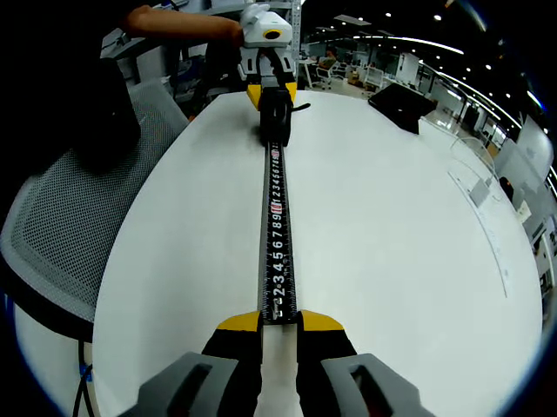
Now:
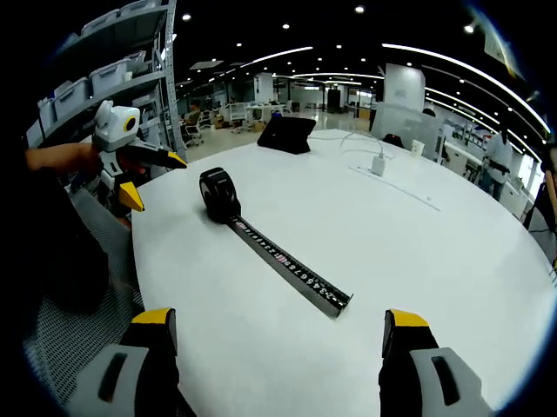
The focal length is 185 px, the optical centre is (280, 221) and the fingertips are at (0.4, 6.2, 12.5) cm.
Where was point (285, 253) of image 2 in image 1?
[286, 205]
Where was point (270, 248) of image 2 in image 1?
[277, 190]
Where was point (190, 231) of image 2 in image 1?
[231, 139]
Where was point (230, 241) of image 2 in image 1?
[254, 164]
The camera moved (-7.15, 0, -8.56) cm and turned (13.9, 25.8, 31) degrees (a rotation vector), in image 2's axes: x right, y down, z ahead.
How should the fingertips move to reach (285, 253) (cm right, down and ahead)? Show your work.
Match in image 1: (286, 205)
Lens distortion: small
Corrected for the turn = (286, 205) rotated by (-13.9, -25.8, -31) degrees = (204, 273)
Disparity in x = 204 − 285 = -81 px
Pixels from centre = 204 − 280 = -76 px
Depth = (focal length × move right − pixels from centre × move ahead) / disparity = (185 × (-7.15) − (-76) × (-8.56)) / (-81) = (-1322.75 − 650.56) / (-81) = -1973.31 / (-81) = 24.4 cm
Right of the camera ≈ 0.5 cm
Down from the camera ≈ 4.3 cm
Offset = (right, down, depth) − fingertips = (0.5, 4.3, 24.4) − (0.4, 6.2, 12.5) = (0.1, -1.9, 11.9) cm
Between the fingers? no
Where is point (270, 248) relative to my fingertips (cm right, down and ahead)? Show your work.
Match in image 1: (277, 190)
Lens distortion: small
Corrected for the turn = (277, 190) rotated by (-13.9, -25.8, -31) degrees = (186, 264)
Disparity in x = 186 − 270 = -84 px
Pixels from centre = 186 − 280 = -94 px
Depth = (focal length × move right − pixels from centre × move ahead) / disparity = (185 × (-7.15) − (-94) × (-8.56)) / (-84) = (-1322.75 − 804.64) / (-84) = -2127.39 / (-84) = 25.3 cm
Right of the camera ≈ -1.5 cm
Down from the camera ≈ 3.8 cm
Offset = (right, down, depth) − fingertips = (-1.5, 3.8, 25.3) − (0.4, 6.2, 12.5) = (-1.9, -2.4, 12.8) cm
Between the fingers? no
